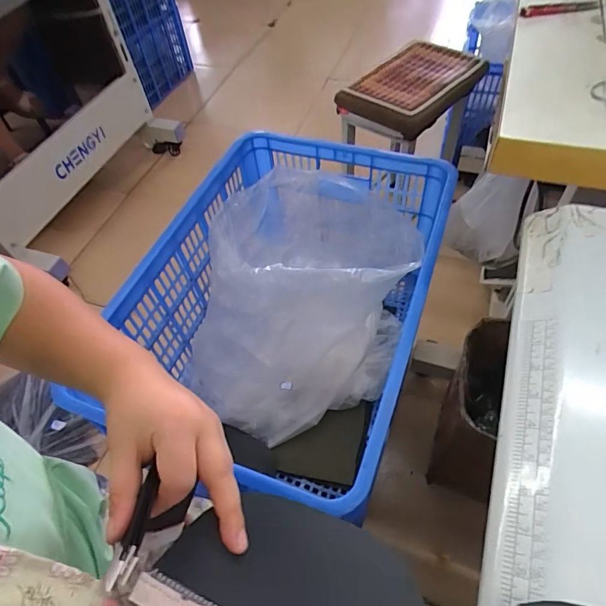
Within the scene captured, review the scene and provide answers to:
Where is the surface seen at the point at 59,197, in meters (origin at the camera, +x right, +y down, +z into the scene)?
(-0.786, -0.342, 1.385)

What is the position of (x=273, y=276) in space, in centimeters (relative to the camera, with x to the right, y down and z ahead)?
(-4.5, -4.0, 64.9)

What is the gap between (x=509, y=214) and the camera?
82.1cm

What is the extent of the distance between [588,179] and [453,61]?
0.843 metres

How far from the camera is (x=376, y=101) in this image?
1037mm

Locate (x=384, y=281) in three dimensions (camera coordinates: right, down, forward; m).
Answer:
(0.123, -0.033, 0.644)

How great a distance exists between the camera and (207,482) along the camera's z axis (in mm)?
279

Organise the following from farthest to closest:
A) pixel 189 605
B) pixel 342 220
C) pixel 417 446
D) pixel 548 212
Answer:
pixel 417 446
pixel 342 220
pixel 548 212
pixel 189 605

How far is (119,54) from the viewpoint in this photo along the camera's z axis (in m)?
1.430

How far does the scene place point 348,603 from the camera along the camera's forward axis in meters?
0.260

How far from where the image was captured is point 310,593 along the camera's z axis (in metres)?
0.263

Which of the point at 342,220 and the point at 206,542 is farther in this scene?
the point at 342,220

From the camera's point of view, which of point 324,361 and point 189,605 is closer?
point 189,605

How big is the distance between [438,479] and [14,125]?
1.920m

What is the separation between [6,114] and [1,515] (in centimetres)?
188.7

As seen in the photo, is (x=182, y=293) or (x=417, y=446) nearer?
(x=182, y=293)

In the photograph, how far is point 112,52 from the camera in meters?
1.400

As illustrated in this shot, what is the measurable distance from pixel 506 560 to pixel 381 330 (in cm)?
57.1

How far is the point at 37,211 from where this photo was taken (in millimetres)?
1411

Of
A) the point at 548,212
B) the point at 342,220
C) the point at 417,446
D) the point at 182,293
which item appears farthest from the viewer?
the point at 417,446

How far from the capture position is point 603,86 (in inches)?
19.58

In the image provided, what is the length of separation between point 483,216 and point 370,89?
0.431m

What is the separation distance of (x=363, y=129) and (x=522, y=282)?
80.5 cm
